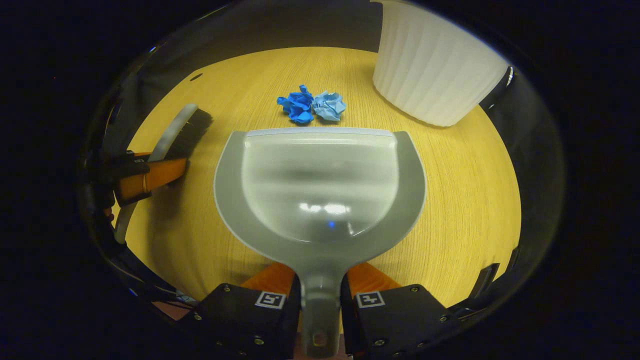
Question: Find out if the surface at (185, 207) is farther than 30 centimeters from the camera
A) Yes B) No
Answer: B)

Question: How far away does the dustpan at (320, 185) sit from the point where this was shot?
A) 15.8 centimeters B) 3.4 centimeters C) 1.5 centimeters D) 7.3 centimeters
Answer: A)

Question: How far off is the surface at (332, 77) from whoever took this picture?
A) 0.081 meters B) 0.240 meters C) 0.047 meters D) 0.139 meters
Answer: B)

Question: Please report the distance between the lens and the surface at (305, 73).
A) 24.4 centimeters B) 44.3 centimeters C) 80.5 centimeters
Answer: A)

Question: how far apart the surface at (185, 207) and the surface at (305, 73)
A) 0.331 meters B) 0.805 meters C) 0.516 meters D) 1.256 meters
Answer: A)

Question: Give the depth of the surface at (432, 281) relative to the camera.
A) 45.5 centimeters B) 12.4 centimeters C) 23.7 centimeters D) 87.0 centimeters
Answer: B)

